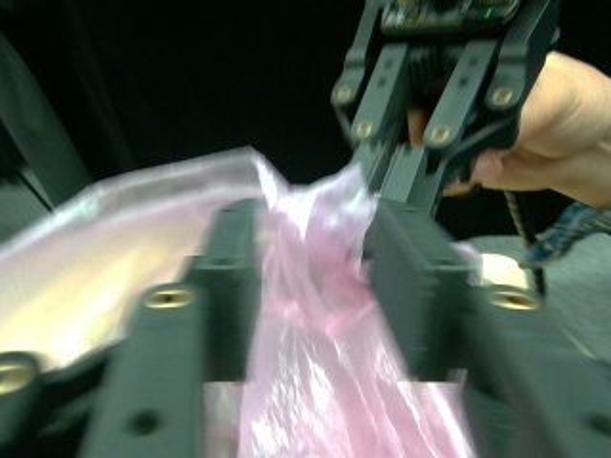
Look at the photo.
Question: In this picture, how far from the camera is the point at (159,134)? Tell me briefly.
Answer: The camera is 126.5 cm from the point at (159,134).

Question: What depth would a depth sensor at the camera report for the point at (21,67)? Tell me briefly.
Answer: Depth: 118.8 cm.

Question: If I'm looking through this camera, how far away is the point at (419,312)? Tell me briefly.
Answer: I'd say 7.9 cm.

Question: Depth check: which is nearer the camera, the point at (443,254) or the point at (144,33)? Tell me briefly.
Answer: The nearer one is the point at (443,254).

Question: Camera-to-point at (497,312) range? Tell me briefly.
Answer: About 7.1 cm from the camera.

